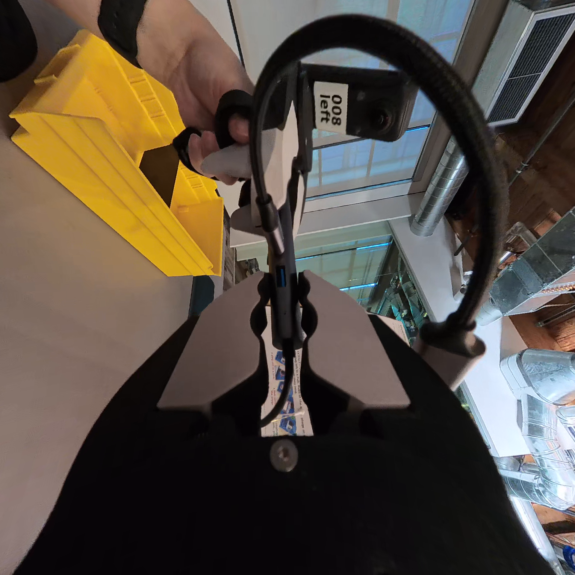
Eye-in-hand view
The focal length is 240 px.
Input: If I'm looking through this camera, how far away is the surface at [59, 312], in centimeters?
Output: 25.2
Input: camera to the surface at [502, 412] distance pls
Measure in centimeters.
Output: 224.2
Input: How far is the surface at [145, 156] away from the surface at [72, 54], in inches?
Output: 6.2
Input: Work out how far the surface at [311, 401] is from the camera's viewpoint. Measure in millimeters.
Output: 76
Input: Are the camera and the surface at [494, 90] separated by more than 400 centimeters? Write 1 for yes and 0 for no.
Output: 0
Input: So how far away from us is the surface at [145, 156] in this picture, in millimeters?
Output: 422
